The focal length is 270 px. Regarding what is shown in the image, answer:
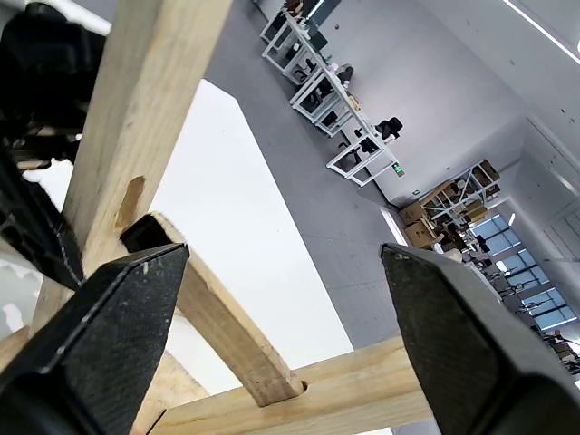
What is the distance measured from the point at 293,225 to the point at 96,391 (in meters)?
0.51

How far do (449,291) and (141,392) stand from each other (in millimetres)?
87

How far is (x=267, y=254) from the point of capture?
0.45 m

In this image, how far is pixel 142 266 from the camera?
7.1 centimetres

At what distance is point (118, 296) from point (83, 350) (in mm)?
13

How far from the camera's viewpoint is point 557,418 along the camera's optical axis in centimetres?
6.8

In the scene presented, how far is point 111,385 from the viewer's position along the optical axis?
0.202ft

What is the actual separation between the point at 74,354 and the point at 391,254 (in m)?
0.09

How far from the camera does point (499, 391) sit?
70 millimetres

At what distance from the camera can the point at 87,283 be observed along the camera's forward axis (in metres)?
0.06

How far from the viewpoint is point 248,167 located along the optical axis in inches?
22.04

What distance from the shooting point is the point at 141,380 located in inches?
2.95

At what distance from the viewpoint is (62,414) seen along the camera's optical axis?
5.2cm

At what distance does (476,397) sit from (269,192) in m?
0.51

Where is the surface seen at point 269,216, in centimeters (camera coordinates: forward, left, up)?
(51.8, 3.2, 3.6)

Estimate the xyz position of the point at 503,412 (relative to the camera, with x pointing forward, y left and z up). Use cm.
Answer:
(7.1, -5.7, -4.6)

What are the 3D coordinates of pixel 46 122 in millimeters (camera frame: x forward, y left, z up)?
(129, 112, 53)
